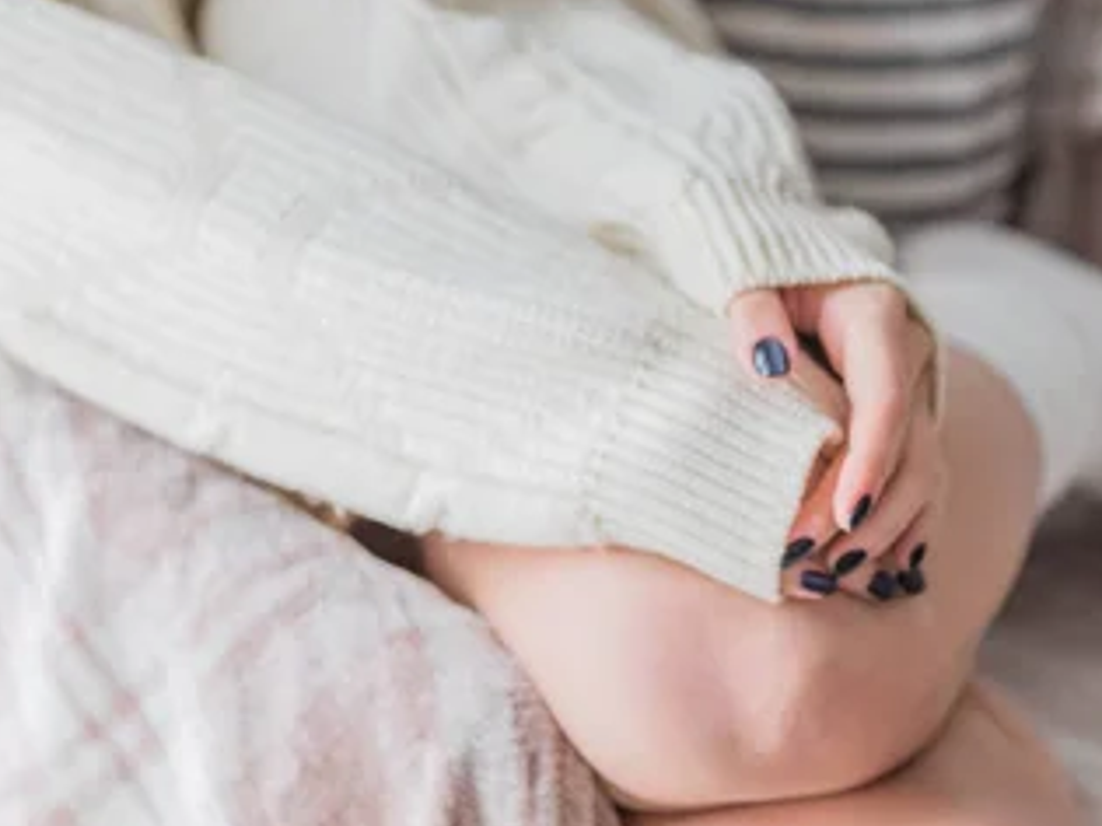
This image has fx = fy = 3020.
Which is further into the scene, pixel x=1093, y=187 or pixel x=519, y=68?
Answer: pixel x=1093, y=187
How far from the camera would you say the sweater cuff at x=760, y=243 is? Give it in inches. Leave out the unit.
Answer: 45.2
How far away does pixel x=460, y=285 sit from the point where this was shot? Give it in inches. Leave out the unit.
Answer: 44.0
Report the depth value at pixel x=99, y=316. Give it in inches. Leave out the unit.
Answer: 44.2
